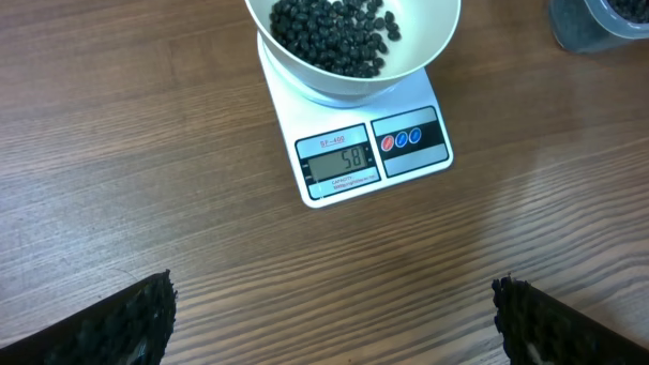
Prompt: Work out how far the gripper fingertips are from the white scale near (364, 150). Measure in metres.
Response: 0.230 m

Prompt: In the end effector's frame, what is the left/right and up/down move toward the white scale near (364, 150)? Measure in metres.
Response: 0.019 m to the right; 0.049 m down

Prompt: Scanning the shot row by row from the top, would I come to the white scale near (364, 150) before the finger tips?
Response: yes

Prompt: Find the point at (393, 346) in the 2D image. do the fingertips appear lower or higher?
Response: higher

